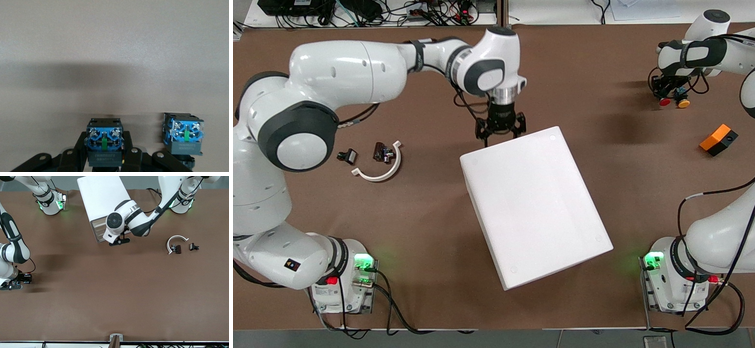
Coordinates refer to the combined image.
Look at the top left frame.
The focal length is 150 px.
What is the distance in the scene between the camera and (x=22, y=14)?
6.19 inches

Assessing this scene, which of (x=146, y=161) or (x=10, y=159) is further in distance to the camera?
(x=10, y=159)

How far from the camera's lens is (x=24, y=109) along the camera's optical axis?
0.17 meters

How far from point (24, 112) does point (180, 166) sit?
171 millimetres

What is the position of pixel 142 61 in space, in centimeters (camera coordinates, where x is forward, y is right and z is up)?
(16.6, 3.2, 2.8)

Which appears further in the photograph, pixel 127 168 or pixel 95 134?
pixel 95 134

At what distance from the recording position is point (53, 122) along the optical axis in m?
0.17

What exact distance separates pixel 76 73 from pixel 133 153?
0.10 meters

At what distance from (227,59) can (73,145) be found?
210mm

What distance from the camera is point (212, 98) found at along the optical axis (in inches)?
6.84

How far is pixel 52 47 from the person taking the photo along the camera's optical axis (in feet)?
0.53

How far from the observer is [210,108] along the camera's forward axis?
175mm

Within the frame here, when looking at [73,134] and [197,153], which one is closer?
[197,153]

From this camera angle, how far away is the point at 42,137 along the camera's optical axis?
0.579ft

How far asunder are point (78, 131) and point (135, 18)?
0.15m

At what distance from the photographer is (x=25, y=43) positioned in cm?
16.1

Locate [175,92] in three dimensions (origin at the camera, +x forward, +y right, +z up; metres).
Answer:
(0.172, 0.072, -0.008)
